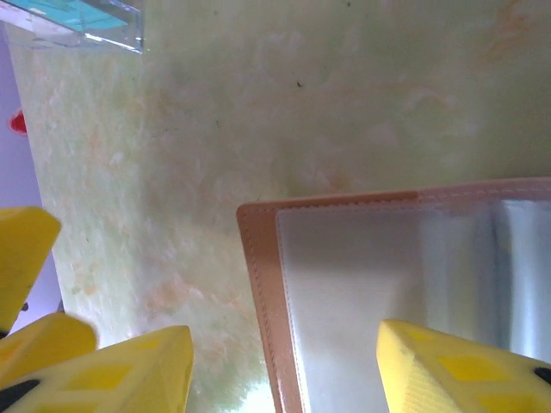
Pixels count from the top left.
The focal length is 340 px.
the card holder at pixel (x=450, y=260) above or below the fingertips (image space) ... above
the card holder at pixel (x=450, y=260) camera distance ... 95 millimeters
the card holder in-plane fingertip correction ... right 47 millimeters, then up 19 millimeters
